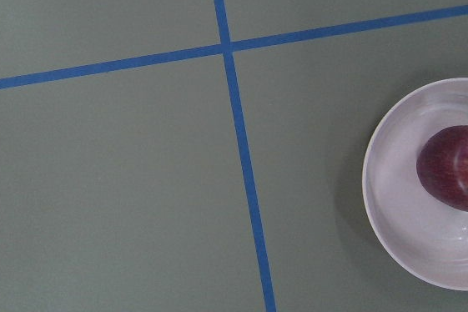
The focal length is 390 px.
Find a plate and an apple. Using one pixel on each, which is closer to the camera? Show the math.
Plate: at (420, 230), depth: about 38.0 cm
Apple: at (443, 158), depth: about 34.0 cm
Depths: 34.0 < 38.0
Answer: apple
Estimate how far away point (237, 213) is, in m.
0.385
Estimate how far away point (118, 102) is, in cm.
38.9
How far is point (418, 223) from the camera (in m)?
0.380
